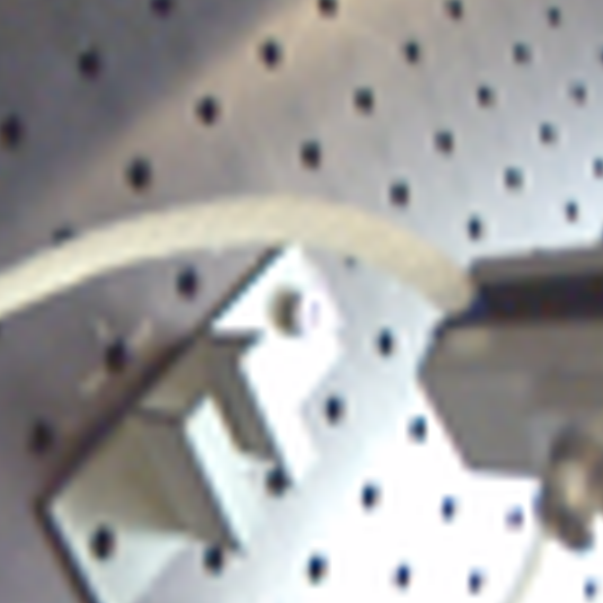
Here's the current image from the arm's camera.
Seen from the camera, which is farther off, the spot at (146, 101) or the spot at (332, 84)?
The spot at (332, 84)
Quick one: depth of the spot at (350, 350)?
26.7 centimetres
Which one is more in the foreground, the spot at (57, 84) or the spot at (385, 554)?
The spot at (57, 84)
In this picture, how far from the camera is the spot at (376, 359)?
27.3 centimetres
In this picture, how far from the camera is the spot at (403, 483)?
28.0 centimetres
